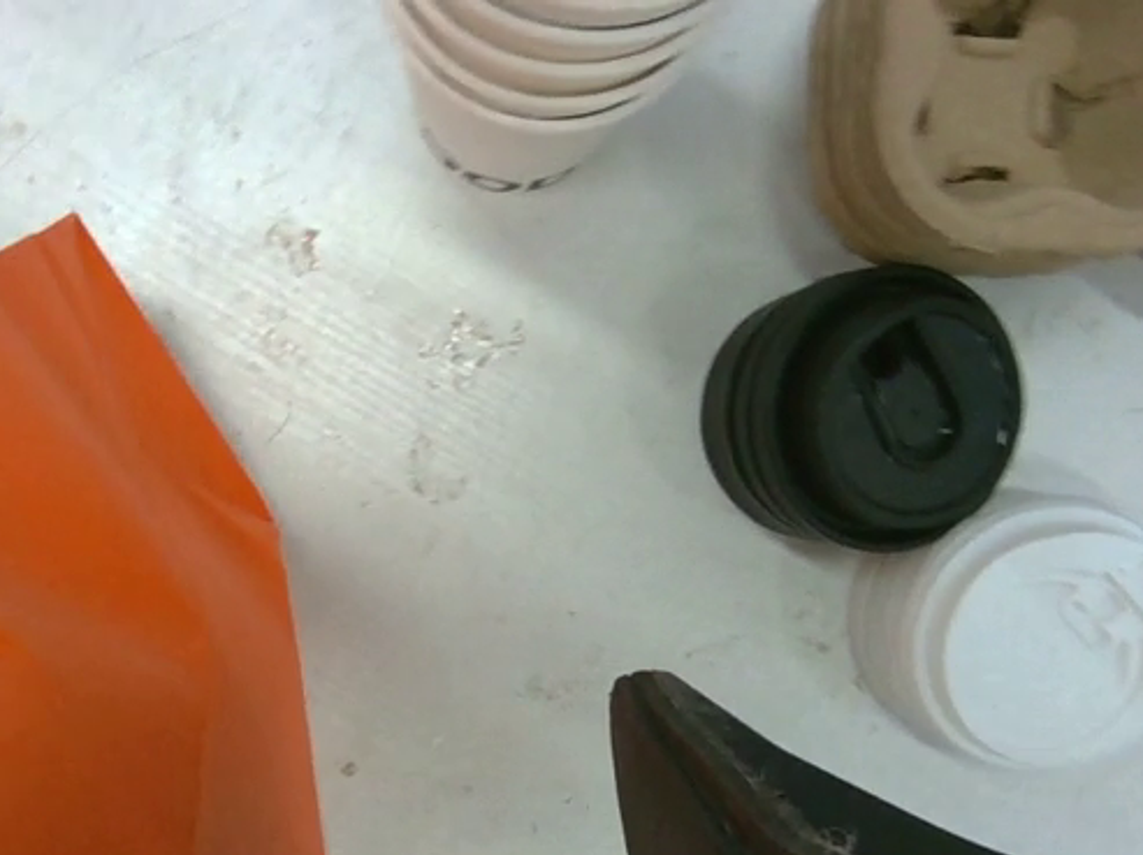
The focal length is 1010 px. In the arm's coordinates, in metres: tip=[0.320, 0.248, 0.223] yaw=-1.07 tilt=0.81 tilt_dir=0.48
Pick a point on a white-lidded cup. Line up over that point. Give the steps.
White-lidded cup: pixel (1023, 626)
Where the gripper would land: (418, 567)
Offset right in the image ≈ 0.187 m
Offset up in the image ≈ -0.014 m
Image right, in the arm's axes = (cos(yaw), sin(yaw)) = (cos(-1.07), sin(-1.07)) = (0.480, -0.877)
Image up, in the arm's axes = (-sin(yaw), cos(yaw)) = (0.877, 0.480)
Move = offset right × image right + offset up × image up = 0.187 × (0.480, -0.877) + (-0.014) × (0.877, 0.480) = (0.077, -0.171) m
New position = tip + move = (0.320, 0.248) + (0.077, -0.171) = (0.397, 0.077) m
Length of the move = √(0.077² + (-0.171)²) = 0.188 m
Lined up to begin with (within 0.02 m)? 0.188 ≥ 0.02, so no
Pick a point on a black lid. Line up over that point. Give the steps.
Black lid: pixel (868, 376)
Where the gripper would land: (418, 567)
Offset right in the image ≈ 0.133 m
Offset up in the image ≈ 0.063 m
Image right, in the arm's axes = (cos(yaw), sin(yaw)) = (cos(-1.07), sin(-1.07)) = (0.480, -0.877)
Image up, in the arm's axes = (-sin(yaw), cos(yaw)) = (0.877, 0.480)
Move = offset right × image right + offset up × image up = 0.133 × (0.480, -0.877) + 0.063 × (0.877, 0.480) = (0.119, -0.086) m
New position = tip + move = (0.320, 0.248) + (0.119, -0.086) = (0.439, 0.162) m
Length of the move = √(0.119² + (-0.086)²) = 0.147 m
Lined up to begin with (within 0.02 m)? 0.147 ≥ 0.02, so no
